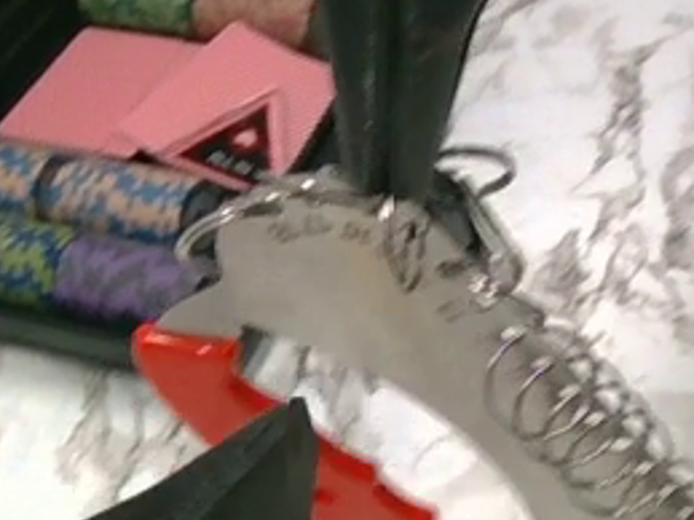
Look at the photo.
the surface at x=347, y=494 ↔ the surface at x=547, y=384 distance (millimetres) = 66
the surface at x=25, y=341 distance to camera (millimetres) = 494
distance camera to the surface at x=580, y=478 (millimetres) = 206
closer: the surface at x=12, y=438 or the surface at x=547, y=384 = surface at x=547, y=384
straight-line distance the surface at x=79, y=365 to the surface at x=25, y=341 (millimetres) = 24
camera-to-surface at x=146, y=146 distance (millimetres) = 548
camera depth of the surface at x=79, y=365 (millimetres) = 499
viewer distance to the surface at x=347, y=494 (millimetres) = 239
